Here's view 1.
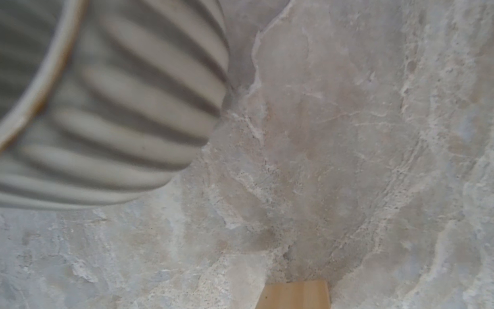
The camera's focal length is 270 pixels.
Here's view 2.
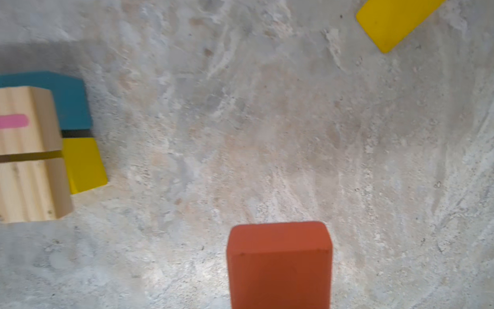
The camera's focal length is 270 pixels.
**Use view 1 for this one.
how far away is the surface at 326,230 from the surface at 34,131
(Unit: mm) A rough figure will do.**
It comes to 103 mm.

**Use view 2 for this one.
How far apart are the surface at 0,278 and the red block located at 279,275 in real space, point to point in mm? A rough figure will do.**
Around 239 mm.

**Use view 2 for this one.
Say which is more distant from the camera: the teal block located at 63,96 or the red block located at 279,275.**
I'd go with the teal block.

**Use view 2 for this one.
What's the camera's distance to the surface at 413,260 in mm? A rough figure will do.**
Roughly 176 mm from the viewpoint.

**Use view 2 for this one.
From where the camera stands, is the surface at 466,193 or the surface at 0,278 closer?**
The surface at 466,193 is nearer.

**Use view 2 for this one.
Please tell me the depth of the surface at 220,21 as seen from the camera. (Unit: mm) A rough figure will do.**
Estimated at 178 mm.

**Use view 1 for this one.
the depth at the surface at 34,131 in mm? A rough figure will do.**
It's 59 mm away.

